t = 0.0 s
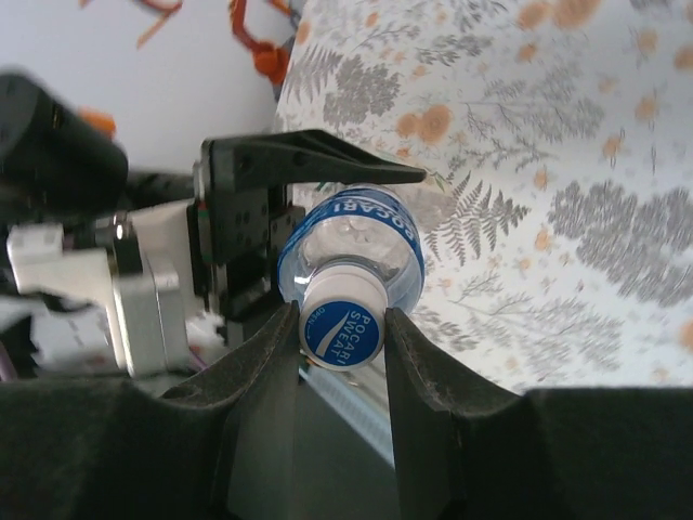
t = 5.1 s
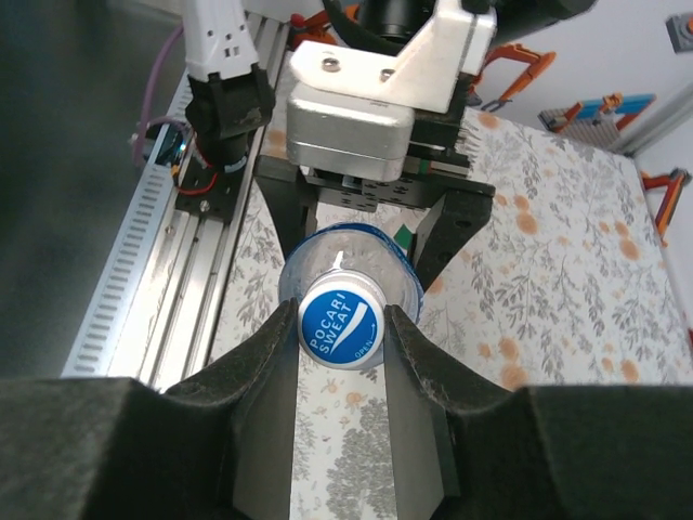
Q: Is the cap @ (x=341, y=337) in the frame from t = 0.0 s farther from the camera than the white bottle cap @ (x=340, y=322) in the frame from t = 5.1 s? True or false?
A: false
